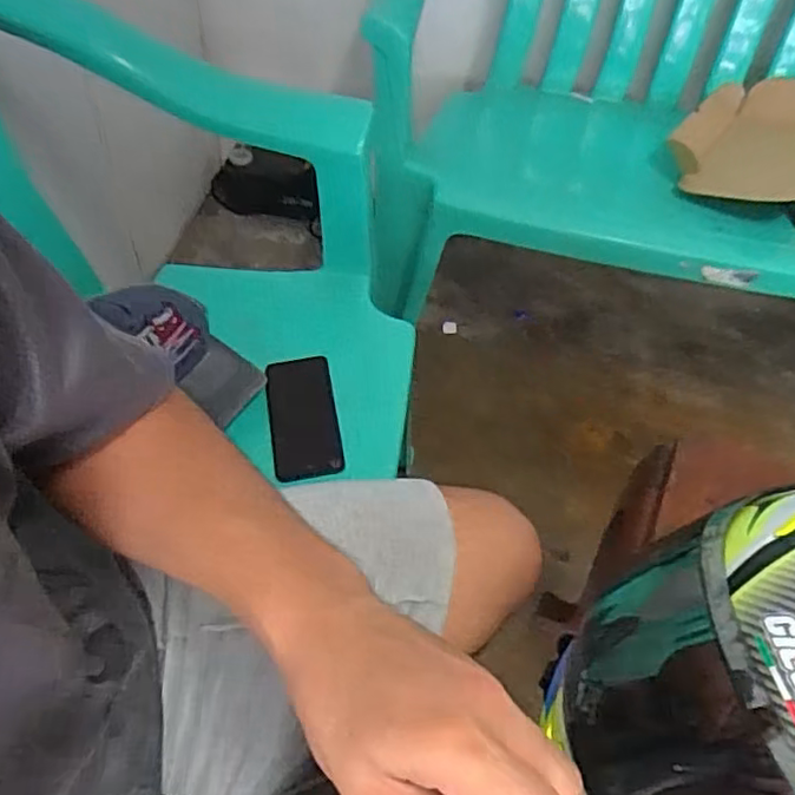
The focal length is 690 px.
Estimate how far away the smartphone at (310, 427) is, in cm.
77.6
